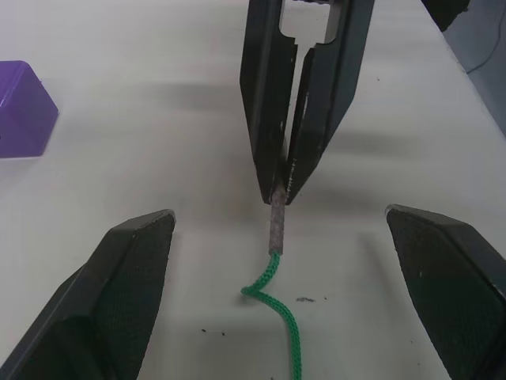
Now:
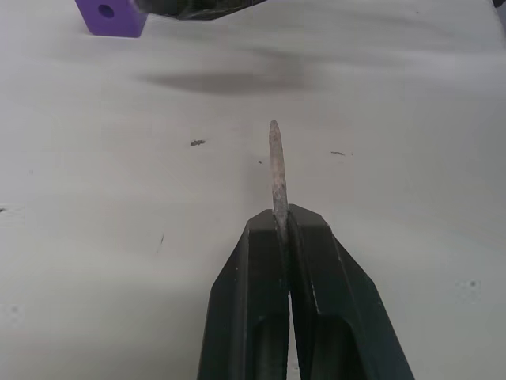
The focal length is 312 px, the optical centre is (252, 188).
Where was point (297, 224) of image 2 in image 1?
on the gripper
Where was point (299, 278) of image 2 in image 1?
on the gripper
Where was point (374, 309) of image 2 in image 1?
on the gripper
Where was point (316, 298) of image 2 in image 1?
on the gripper
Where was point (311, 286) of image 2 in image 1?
on the gripper
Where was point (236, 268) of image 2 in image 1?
on the gripper
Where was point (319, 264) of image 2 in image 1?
on the gripper
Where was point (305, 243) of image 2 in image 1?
on the gripper
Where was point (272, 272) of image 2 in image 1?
on the gripper
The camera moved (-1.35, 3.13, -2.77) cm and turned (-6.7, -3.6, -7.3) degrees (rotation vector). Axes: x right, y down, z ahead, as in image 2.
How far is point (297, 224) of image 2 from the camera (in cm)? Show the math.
Same point in image 1: it moves with the camera, so can't triangulate
Depth ≈ 7.7 cm
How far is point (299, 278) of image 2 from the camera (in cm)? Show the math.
Same point in image 1: it moves with the camera, so can't triangulate
Depth ≈ 6.7 cm
